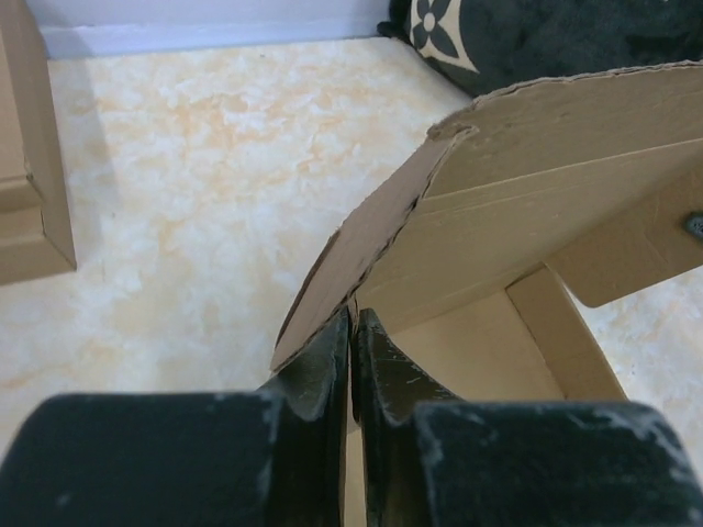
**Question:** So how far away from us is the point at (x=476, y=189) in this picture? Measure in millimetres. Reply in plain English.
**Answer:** The point at (x=476, y=189) has a depth from the camera of 162 mm.

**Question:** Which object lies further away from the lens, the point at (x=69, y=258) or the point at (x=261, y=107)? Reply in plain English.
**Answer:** Seen from the camera, of the point at (x=69, y=258) and the point at (x=261, y=107) the further one is the point at (x=261, y=107).

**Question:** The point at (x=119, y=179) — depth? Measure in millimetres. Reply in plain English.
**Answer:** The distance from the camera to the point at (x=119, y=179) comes out to 387 mm.

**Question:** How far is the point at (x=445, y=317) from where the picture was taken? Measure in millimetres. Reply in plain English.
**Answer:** From the lens, the point at (x=445, y=317) is about 396 mm away.

